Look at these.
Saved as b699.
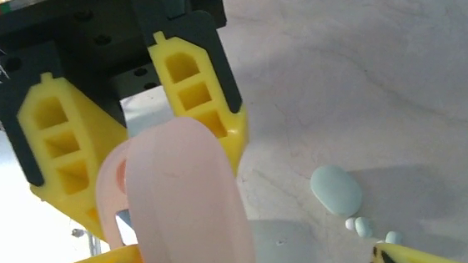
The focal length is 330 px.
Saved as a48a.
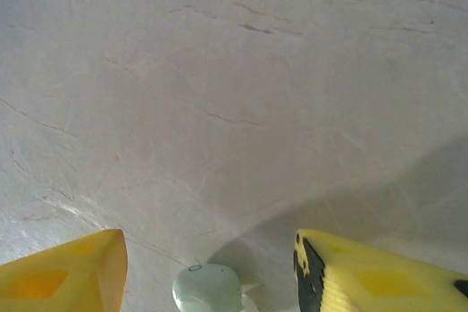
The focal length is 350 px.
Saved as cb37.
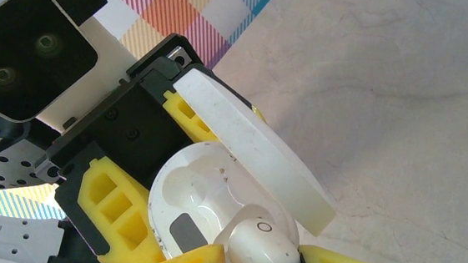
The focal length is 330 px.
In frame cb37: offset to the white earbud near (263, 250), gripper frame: right 1mm / up 14mm / back 9mm
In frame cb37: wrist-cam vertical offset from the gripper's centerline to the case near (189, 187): up 8mm
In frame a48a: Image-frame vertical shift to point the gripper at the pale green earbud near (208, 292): down
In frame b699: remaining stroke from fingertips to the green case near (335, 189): 214mm
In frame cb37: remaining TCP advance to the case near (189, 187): 25mm
